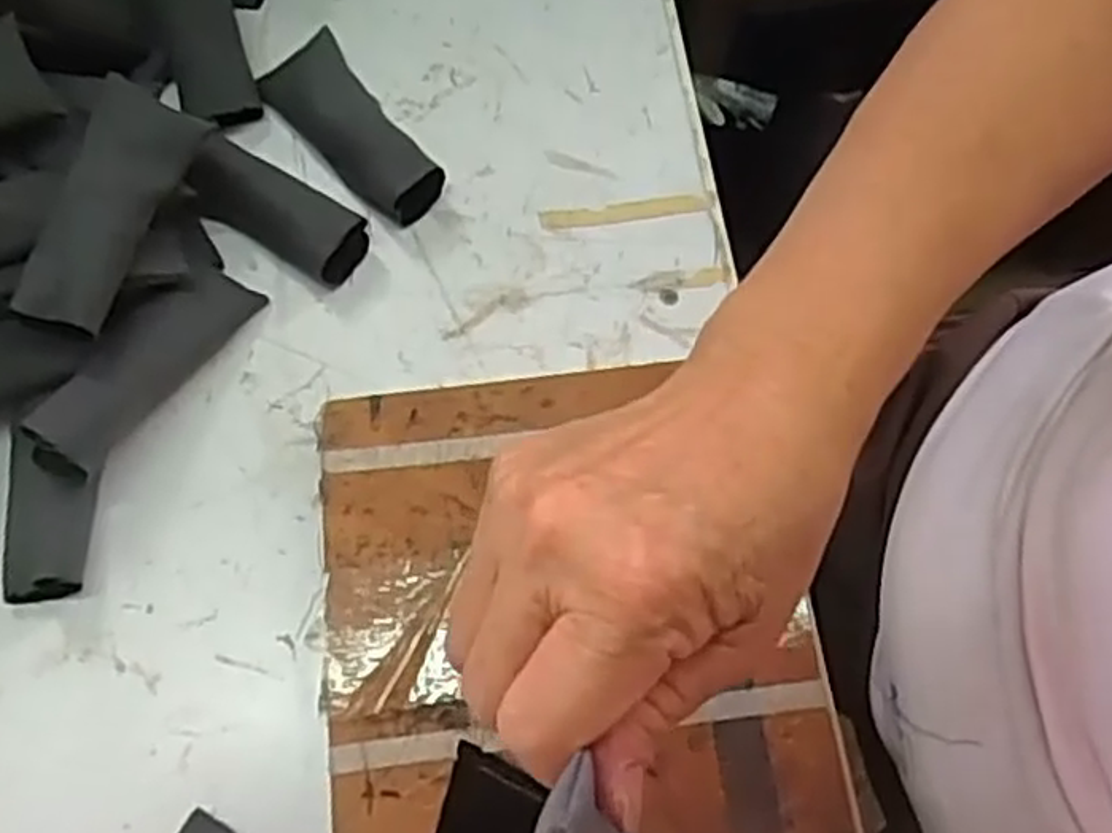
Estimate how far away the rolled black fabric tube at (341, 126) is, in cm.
46.8
